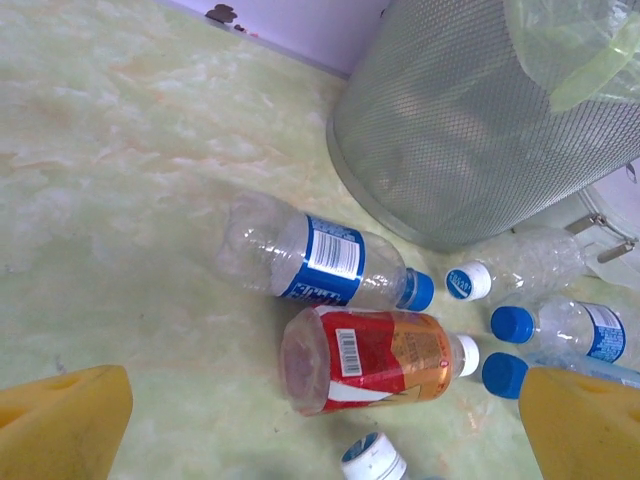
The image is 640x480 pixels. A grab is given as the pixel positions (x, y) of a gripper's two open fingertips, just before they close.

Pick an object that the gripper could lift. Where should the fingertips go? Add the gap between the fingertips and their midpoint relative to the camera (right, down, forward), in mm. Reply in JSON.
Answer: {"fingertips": [[354, 305], [378, 429]], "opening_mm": 77, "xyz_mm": [28, 77, 245]}

